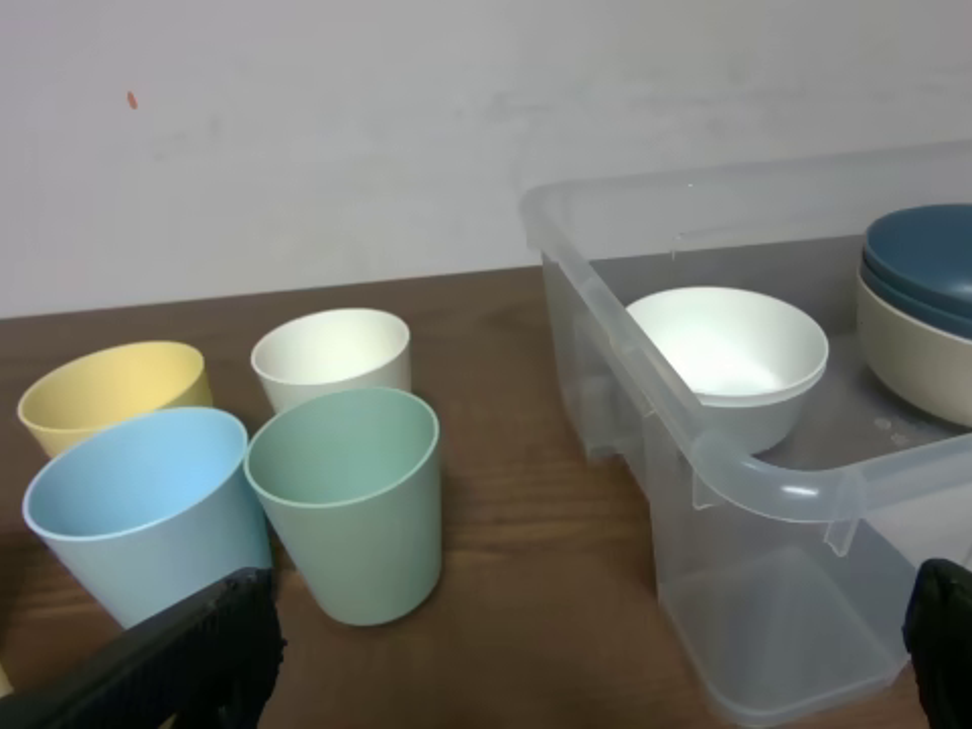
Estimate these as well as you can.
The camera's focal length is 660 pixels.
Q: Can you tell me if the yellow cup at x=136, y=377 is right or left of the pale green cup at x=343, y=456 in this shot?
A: left
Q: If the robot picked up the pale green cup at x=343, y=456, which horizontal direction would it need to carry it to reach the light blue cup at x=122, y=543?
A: left
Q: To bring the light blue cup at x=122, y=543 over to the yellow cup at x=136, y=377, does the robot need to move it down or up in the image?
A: up
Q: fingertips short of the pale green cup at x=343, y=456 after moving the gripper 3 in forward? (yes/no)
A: yes
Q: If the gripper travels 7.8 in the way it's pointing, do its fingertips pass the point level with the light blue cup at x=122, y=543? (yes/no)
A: yes
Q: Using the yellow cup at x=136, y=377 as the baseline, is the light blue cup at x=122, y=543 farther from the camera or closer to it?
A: closer
